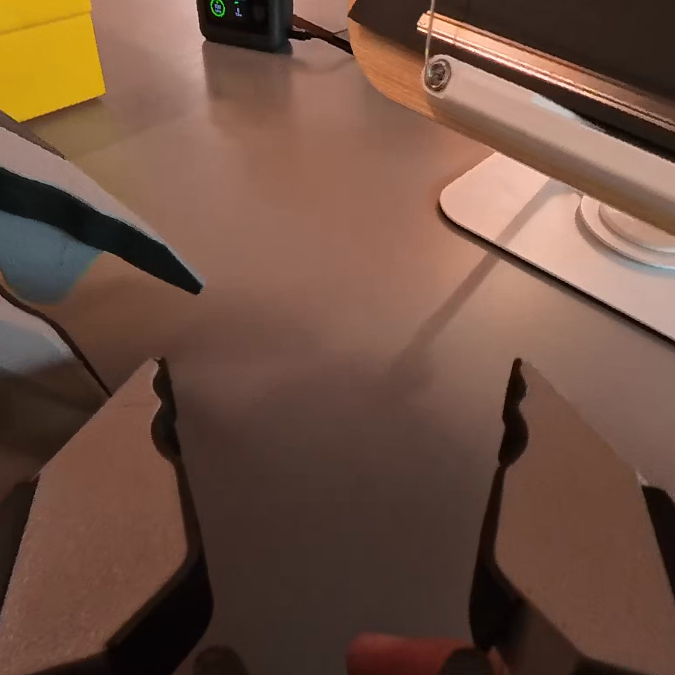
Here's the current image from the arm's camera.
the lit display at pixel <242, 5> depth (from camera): 0.439 meters.
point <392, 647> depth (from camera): 0.145 meters.
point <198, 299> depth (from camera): 0.250 meters.
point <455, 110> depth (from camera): 0.220 meters.
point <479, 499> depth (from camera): 0.185 meters.
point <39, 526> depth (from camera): 0.074 meters.
